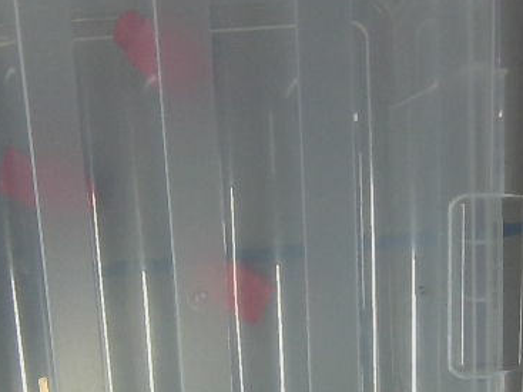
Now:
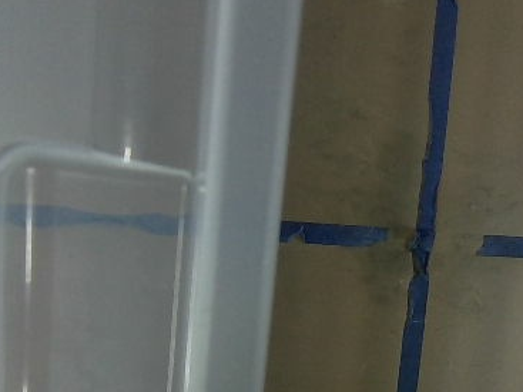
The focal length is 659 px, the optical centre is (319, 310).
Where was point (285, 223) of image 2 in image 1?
out of view
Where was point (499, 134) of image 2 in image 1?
out of view
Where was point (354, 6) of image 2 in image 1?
out of view
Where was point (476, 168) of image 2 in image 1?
out of view
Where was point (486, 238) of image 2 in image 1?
out of view
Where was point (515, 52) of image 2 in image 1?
out of view
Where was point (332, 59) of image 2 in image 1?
out of view
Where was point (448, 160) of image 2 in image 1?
out of view
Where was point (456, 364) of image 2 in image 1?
out of view
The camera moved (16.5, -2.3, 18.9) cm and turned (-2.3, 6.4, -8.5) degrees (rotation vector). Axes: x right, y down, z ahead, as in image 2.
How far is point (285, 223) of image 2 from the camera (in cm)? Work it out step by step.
Match in image 1: out of view, so can't triangulate
Depth by eye ~ 31.0 cm
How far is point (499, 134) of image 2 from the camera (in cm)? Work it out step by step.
Match in image 1: out of view, so can't triangulate
Depth by eye ~ 30.8 cm
